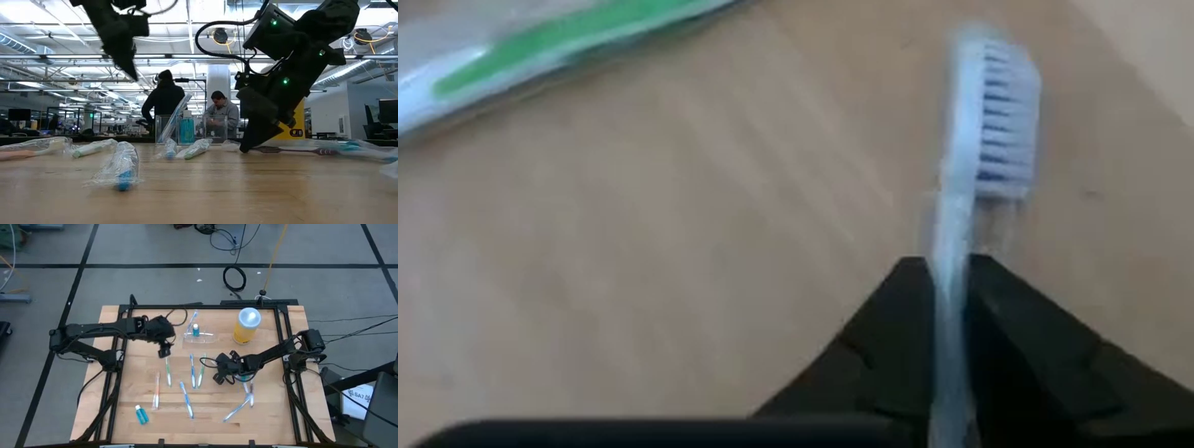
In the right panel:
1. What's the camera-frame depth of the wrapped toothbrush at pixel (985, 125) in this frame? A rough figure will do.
0.11 m
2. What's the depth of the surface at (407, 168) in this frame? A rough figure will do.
0.13 m
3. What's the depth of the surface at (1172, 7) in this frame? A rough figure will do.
0.10 m
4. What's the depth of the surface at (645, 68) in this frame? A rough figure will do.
0.12 m
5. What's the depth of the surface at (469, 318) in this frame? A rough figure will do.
0.12 m
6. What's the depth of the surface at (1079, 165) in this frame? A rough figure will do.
0.10 m
